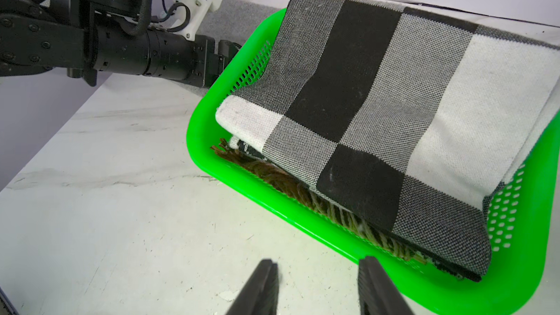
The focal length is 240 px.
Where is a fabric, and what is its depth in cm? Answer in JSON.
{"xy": [395, 104], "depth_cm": 27.3}
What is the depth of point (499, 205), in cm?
23.9
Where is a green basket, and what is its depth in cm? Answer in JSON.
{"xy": [466, 300], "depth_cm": 18.0}
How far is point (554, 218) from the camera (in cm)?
27.3
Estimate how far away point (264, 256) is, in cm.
30.9
